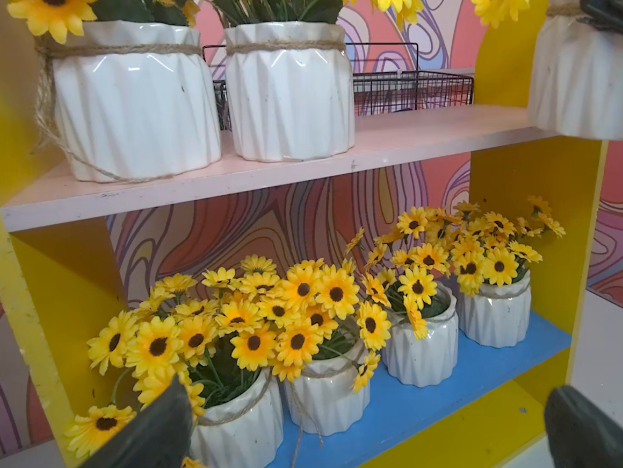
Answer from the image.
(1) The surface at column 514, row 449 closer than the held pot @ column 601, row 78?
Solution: no
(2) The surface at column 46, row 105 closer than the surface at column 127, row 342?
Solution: yes
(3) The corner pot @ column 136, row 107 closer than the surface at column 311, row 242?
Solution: yes
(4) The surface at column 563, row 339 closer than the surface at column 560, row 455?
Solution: no
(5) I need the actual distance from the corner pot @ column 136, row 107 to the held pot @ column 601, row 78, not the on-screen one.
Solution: approximately 10.3 inches
